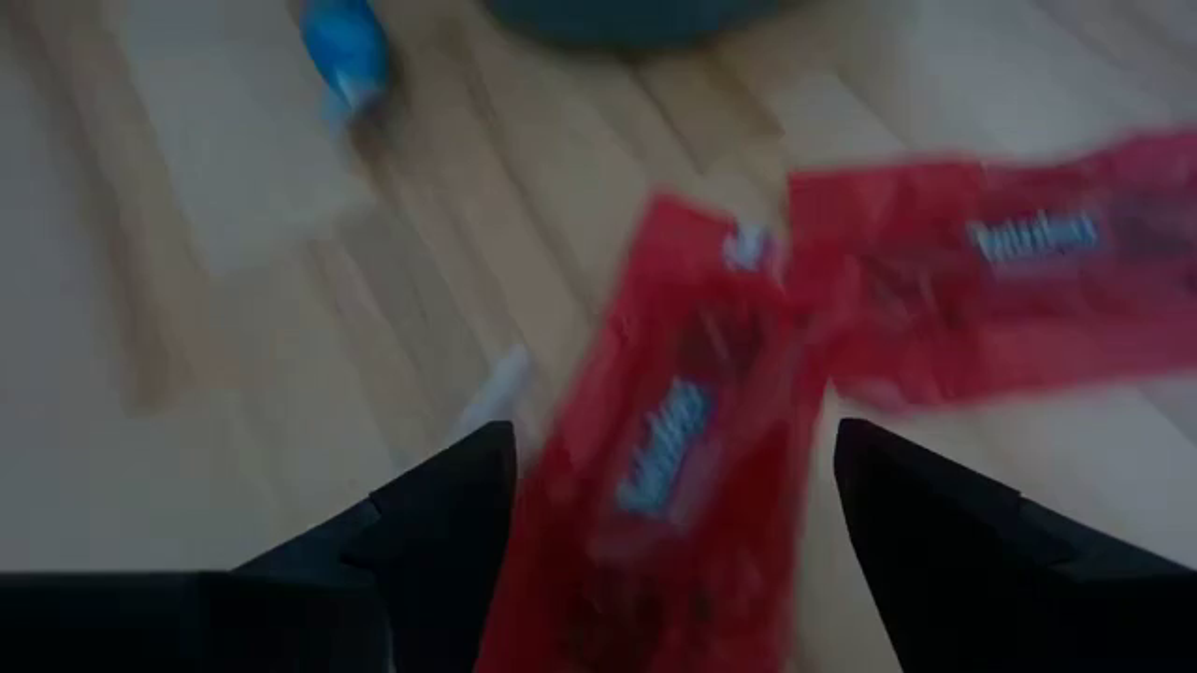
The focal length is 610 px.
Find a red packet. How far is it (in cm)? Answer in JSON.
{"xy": [646, 589], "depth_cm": 10.7}
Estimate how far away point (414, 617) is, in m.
0.067
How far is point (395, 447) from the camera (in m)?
0.120
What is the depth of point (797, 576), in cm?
11.1
